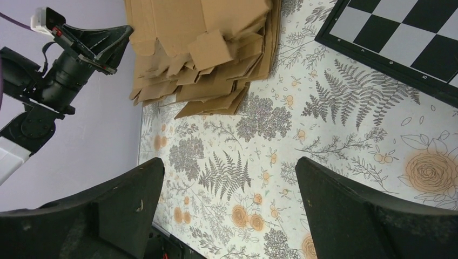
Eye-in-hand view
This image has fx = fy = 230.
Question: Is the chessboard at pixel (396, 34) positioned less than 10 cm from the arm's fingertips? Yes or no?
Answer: no

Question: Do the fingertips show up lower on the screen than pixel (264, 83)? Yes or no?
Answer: yes

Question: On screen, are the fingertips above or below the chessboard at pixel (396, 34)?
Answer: below

